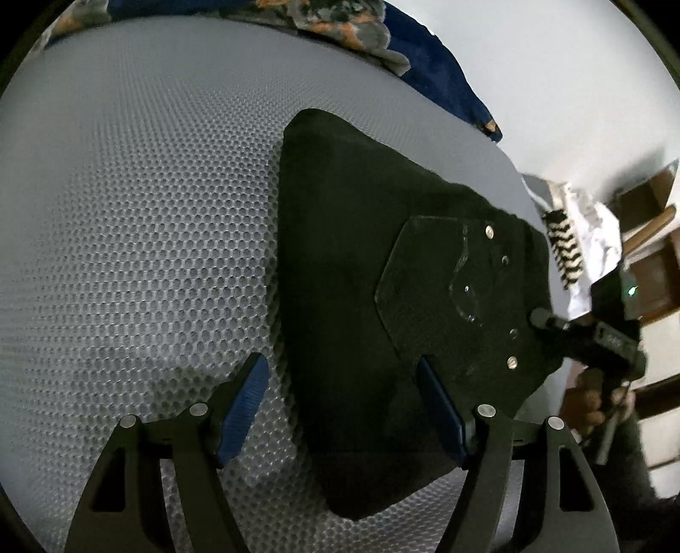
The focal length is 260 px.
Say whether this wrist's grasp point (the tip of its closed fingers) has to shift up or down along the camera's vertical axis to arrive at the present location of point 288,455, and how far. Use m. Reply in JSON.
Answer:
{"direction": "down", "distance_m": 0.054}

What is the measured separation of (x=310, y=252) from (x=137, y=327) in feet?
0.32

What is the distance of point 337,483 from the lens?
4.29 inches

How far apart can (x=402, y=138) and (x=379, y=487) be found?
0.33 m

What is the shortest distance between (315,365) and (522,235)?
24.1cm

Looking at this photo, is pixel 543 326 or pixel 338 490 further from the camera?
pixel 543 326

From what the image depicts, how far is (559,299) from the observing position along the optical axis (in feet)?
1.48

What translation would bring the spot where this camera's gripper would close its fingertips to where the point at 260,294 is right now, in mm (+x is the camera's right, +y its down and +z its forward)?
(-42, -31, 6)

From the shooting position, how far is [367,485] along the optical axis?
10.7 centimetres

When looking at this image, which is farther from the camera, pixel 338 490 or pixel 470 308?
pixel 470 308

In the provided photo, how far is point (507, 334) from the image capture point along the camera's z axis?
188 mm

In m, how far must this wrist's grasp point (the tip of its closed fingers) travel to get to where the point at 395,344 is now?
0.03

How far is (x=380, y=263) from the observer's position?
14.8 centimetres

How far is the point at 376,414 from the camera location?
12.0 cm

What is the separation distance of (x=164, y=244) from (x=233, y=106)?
13.3cm

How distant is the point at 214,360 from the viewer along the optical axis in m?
0.12

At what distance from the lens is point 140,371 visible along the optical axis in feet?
0.31

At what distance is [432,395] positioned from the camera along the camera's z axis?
0.09 meters

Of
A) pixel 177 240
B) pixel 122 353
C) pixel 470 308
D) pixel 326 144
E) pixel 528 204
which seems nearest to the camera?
pixel 122 353

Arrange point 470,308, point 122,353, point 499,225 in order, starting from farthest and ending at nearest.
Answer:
point 499,225, point 470,308, point 122,353

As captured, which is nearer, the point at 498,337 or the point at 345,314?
the point at 345,314

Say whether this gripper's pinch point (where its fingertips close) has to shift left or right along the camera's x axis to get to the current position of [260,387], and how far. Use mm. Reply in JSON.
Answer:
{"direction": "left", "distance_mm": 34}

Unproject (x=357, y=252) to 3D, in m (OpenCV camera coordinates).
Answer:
(0.010, -0.019, 0.142)

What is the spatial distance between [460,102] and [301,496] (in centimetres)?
64.0

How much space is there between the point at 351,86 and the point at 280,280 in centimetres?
28.0

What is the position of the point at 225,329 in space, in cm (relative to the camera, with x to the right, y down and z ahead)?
(-5.7, 2.1, 12.1)

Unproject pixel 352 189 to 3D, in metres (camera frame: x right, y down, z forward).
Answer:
(0.008, -0.058, 0.147)
